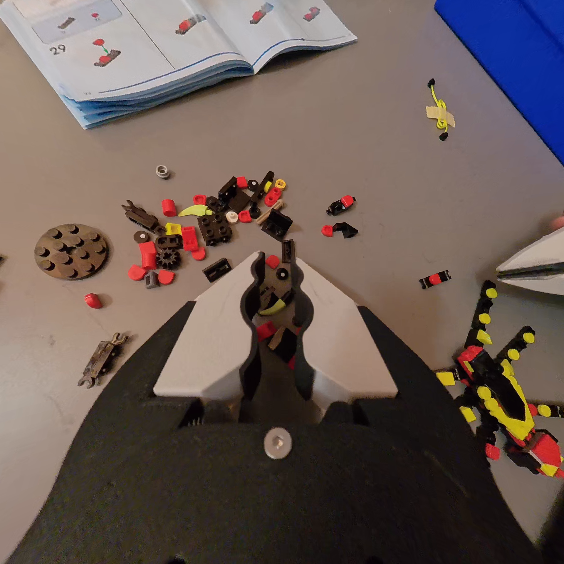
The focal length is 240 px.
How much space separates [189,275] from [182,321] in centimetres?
6.3

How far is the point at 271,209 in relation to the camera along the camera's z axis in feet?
0.54

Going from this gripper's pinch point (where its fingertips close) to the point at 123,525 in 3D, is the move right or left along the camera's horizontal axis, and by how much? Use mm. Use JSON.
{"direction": "left", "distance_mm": 27}

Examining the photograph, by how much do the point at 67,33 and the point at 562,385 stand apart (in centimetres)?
44.9

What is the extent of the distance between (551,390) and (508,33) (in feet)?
1.20

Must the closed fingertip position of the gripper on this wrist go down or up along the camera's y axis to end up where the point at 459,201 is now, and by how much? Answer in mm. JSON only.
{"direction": "up", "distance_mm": 60}

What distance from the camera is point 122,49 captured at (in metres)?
0.16

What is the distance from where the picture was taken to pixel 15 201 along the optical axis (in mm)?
130

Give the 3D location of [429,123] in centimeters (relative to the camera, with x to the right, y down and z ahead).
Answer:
(14.8, -15.9, 23.8)

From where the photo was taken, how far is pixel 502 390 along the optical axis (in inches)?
6.04

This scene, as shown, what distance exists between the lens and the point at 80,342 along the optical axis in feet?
0.40

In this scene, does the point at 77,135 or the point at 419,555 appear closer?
the point at 419,555

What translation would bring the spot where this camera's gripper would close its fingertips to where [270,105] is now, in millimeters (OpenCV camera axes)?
(-9, -129, 40)

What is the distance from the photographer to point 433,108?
24.2cm

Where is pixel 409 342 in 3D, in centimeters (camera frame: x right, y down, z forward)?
(9.2, 4.4, 17.1)

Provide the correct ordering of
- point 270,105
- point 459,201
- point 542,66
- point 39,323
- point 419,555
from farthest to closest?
point 542,66 → point 459,201 → point 270,105 → point 39,323 → point 419,555

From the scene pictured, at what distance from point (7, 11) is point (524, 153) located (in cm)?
46.3

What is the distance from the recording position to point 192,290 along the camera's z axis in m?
0.14

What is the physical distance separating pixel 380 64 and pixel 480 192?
0.16 meters

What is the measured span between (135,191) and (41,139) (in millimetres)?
60

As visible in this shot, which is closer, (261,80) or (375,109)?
(261,80)

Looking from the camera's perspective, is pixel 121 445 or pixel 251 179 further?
pixel 251 179

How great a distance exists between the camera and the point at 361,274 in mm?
175

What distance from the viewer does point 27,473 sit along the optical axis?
0.10m

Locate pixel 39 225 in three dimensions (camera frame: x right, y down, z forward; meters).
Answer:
(-0.133, -0.031, 0.130)

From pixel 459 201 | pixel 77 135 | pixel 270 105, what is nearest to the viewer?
pixel 77 135

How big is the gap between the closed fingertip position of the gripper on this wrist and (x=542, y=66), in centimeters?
36.4
